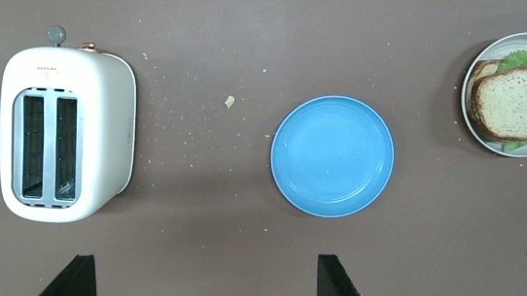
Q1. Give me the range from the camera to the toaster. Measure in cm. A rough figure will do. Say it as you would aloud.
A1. Forty-nine centimetres

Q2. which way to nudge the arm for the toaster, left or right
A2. Left

